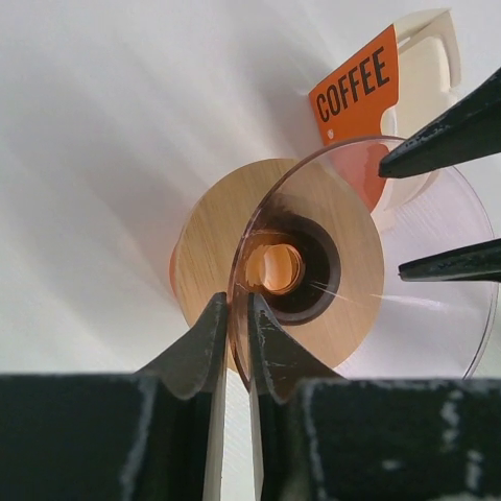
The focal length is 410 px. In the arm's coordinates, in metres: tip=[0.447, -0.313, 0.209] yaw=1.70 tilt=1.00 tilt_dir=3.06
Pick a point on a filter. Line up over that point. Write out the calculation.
Filter: pixel (321, 249)
Going straight down, the gripper lands at: (168, 294)
Offset right in the image ≈ 0.068 m
Offset up in the image ≈ 0.025 m
Image right, in the arm's axes = (cos(yaw), sin(yaw)) = (cos(1.70), sin(1.70)) = (-0.129, 0.992)
Image up, in the arm's axes = (-sin(yaw), cos(yaw)) = (-0.992, -0.129)
Move = offset right * image right + offset up * image up = 0.068 * (-0.129, 0.992) + 0.025 * (-0.992, -0.129) = (-0.034, 0.064) m
Target = tip + move = (0.447, -0.313) + (-0.034, 0.064) = (0.413, -0.249) m
Length of the move = sqrt((-0.034)^2 + 0.064^2) = 0.072 m
Already lined up (within 0.02 m)? 0.072 >= 0.02, so no
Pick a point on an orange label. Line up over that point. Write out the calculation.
Orange label: pixel (350, 101)
Going straight down, the gripper lands at: (168, 294)
Offset right in the image ≈ 0.134 m
Offset up in the image ≈ 0.151 m
Image right, in the arm's axes = (cos(yaw), sin(yaw)) = (cos(1.70), sin(1.70)) = (-0.129, 0.992)
Image up, in the arm's axes = (-sin(yaw), cos(yaw)) = (-0.992, -0.129)
Move = offset right * image right + offset up * image up = 0.134 * (-0.129, 0.992) + 0.151 * (-0.992, -0.129) = (-0.167, 0.113) m
Target = tip + move = (0.447, -0.313) + (-0.167, 0.113) = (0.280, -0.200) m
Length of the move = sqrt((-0.167)^2 + 0.113^2) = 0.202 m
Already lined up (within 0.02 m)? 0.202 >= 0.02, so no
